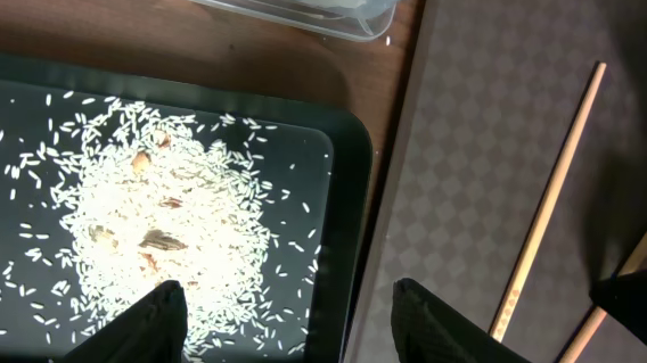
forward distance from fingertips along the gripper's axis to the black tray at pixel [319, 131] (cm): 14.7
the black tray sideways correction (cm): 2.2 to the right
